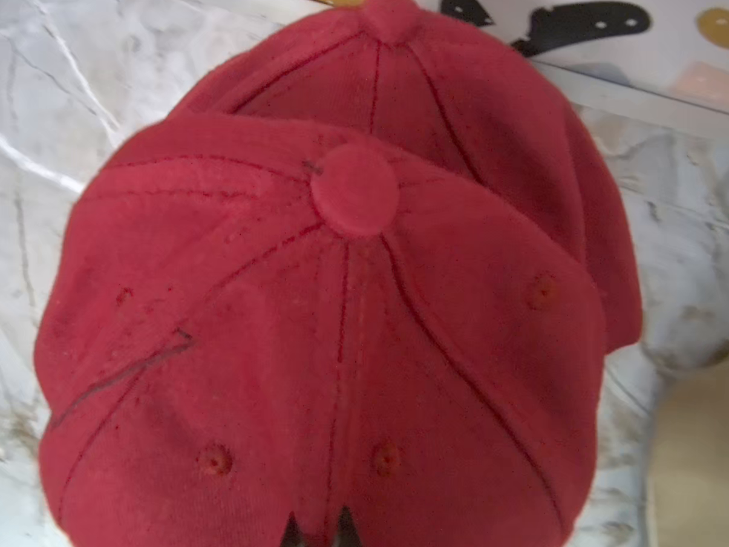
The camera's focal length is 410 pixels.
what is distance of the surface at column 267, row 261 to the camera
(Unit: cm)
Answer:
8.5
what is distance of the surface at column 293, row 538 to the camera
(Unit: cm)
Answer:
7.9
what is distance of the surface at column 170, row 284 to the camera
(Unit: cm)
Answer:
8.6
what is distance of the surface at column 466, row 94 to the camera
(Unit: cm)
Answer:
11.5
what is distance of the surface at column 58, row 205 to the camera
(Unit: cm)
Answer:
17.3
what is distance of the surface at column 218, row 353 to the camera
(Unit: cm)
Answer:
8.3
